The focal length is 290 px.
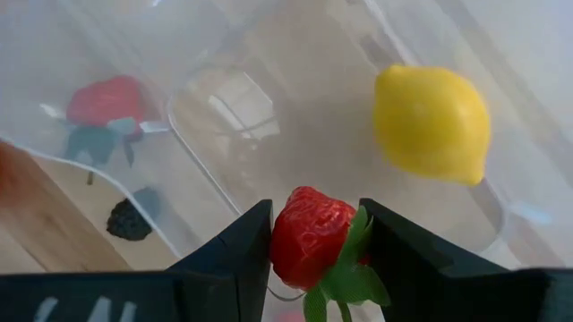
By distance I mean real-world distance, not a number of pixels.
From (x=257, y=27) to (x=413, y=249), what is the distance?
12.9 cm

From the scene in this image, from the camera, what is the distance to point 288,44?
0.15 metres

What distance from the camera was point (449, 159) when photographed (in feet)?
0.38

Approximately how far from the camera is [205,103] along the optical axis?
155 millimetres

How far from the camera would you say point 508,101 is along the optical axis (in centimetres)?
14.8

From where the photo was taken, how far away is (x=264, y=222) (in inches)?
3.40

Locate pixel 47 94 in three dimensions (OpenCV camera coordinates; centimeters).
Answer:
(-13.4, -3.8, 15.8)

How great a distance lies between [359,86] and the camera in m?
0.15

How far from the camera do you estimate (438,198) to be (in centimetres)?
15.7

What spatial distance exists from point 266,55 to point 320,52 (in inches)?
1.09

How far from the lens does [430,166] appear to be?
121 millimetres

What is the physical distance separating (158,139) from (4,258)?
12.2 centimetres

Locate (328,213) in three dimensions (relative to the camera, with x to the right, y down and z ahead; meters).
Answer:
(0.011, 0.015, 0.088)

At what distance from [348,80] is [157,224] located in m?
0.13

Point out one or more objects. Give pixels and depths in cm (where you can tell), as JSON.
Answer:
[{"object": "clear tupperware", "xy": [224, 106]}, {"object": "strawberry", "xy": [312, 246], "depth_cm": 8.3}]
